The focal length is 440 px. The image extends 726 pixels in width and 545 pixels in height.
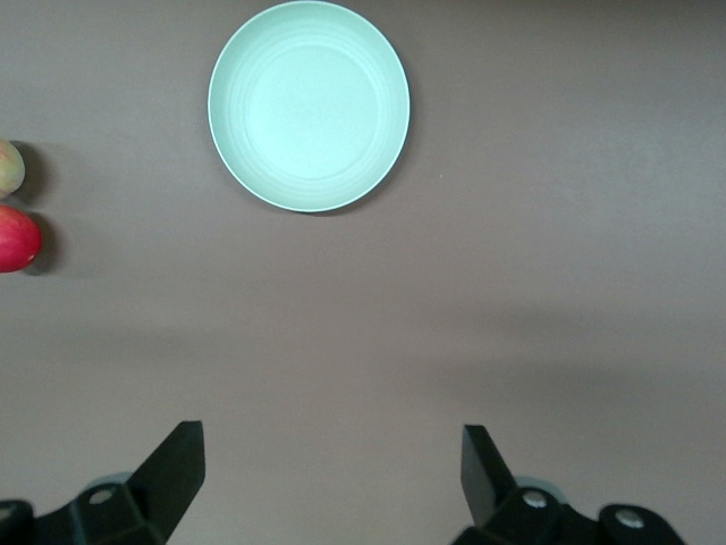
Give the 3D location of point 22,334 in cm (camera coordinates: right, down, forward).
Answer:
(-45.0, 7.9, 56.8)

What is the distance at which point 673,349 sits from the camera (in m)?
0.536

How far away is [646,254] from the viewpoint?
520 millimetres

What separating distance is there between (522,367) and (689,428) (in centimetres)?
22.8

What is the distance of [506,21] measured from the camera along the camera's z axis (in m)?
0.488

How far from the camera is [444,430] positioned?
564 millimetres

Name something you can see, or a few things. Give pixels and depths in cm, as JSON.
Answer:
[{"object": "green plate", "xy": [310, 105], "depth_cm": 50.8}]

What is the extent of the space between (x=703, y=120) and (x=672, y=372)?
0.986ft

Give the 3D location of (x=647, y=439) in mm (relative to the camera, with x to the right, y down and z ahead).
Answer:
(359, 212, 555)

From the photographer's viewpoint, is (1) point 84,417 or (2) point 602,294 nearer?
(2) point 602,294

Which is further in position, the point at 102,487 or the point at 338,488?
the point at 338,488

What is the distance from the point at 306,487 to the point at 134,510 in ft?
1.744

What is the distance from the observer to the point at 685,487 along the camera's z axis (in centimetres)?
56.3

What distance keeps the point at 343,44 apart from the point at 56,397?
22.89 inches

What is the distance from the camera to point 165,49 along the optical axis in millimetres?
508

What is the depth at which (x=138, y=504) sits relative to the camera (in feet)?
0.366

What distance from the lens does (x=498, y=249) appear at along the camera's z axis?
0.526 metres

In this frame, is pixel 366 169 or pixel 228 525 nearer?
pixel 366 169
